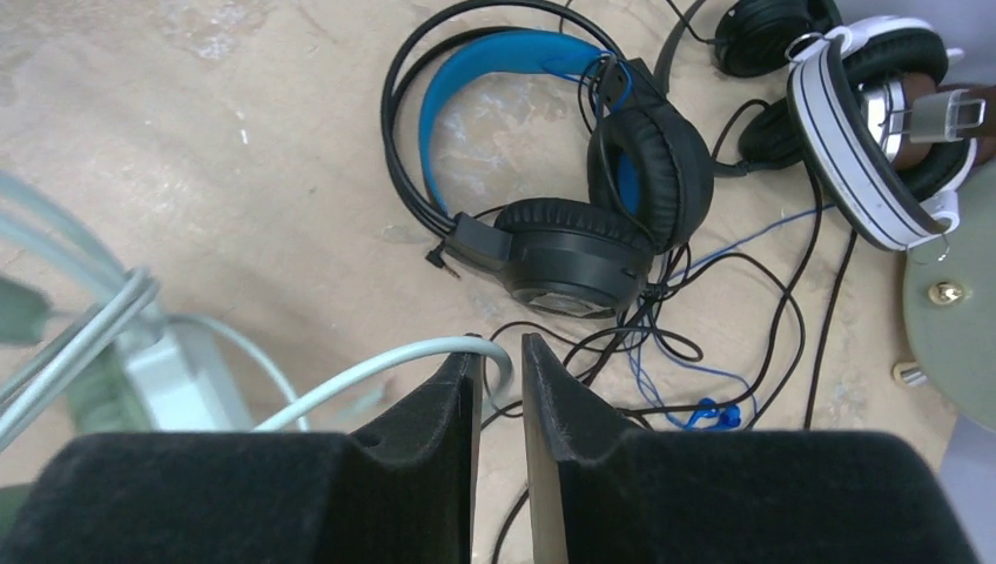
Q1. Quick check: is the ear cup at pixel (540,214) on the right side of the gripper? (Y/N)
A1. Y

Q2. gripper left of the black-and-blue headset? (Y/N)
A2. Y

